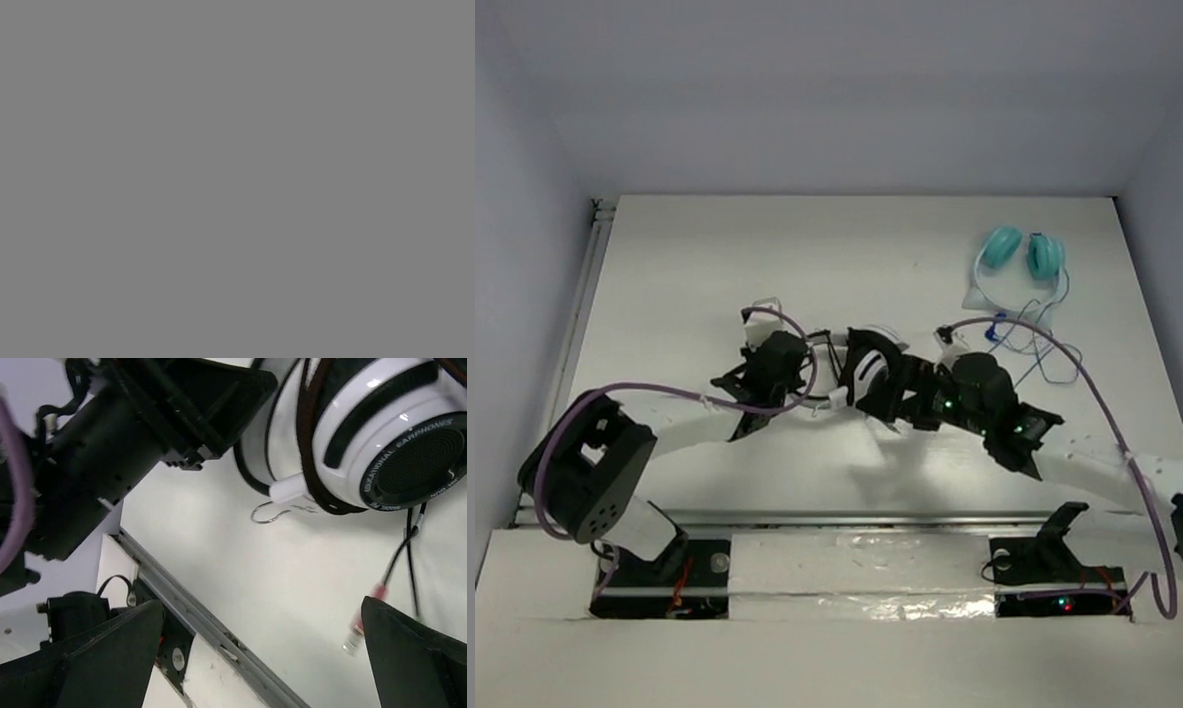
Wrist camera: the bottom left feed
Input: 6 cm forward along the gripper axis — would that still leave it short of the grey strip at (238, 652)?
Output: Yes
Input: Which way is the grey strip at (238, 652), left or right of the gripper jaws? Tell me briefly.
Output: left
